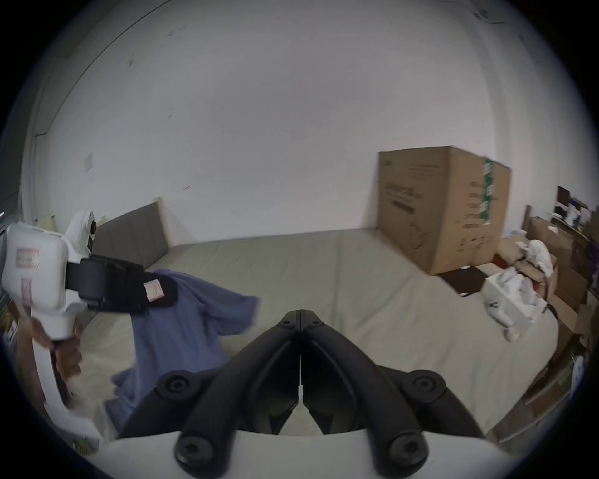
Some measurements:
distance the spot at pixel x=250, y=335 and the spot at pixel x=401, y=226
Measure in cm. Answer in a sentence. Measured in 3D, the distance from the spot at pixel x=250, y=335 to the spot at pixel x=401, y=226 is 81.0 centimeters.
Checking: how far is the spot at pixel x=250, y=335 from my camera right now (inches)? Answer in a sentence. Looking through the camera, the spot at pixel x=250, y=335 is about 16.5 inches away.
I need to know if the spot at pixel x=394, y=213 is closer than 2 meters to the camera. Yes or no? yes
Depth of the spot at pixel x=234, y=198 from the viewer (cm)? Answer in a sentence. The spot at pixel x=234, y=198 has a depth from the camera of 103.7 centimeters.
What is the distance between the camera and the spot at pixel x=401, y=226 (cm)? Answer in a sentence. Measured from the camera, the spot at pixel x=401, y=226 is 79.7 centimeters away.
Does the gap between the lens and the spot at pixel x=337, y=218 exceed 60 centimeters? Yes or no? yes
